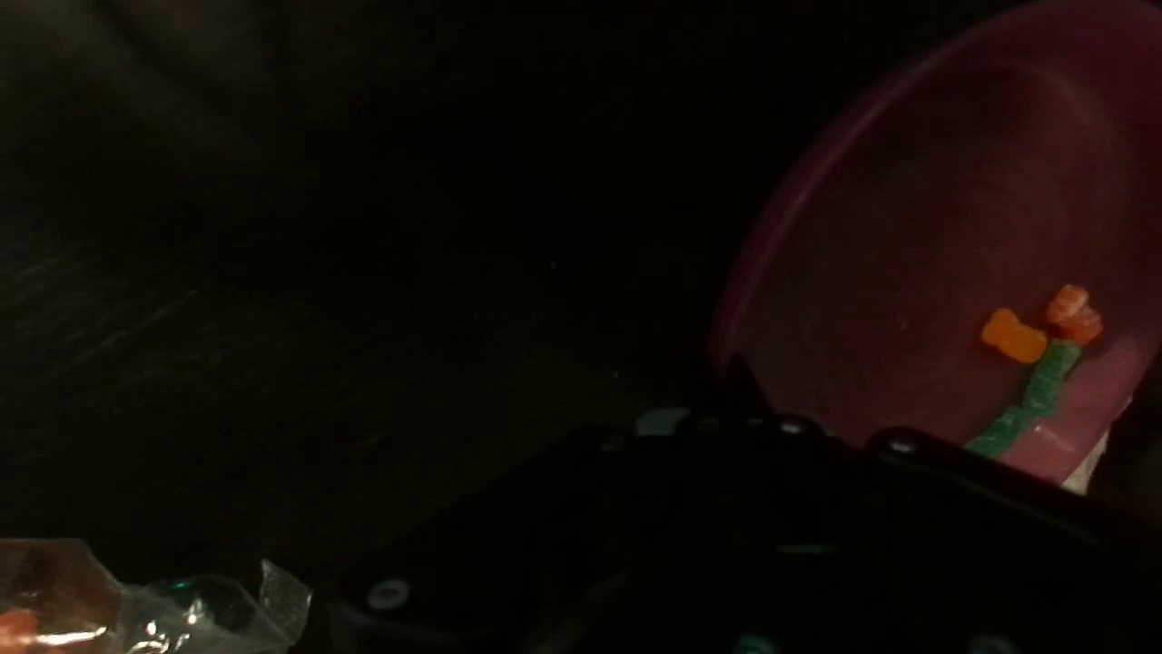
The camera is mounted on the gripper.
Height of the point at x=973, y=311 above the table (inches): 2.0
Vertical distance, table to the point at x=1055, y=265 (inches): 1.9
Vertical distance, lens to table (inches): 7.1
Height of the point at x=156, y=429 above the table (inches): 0.0
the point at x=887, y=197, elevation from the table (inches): 2.0
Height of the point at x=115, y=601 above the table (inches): 0.7
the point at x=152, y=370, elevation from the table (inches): 0.0
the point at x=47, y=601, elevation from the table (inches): 0.7
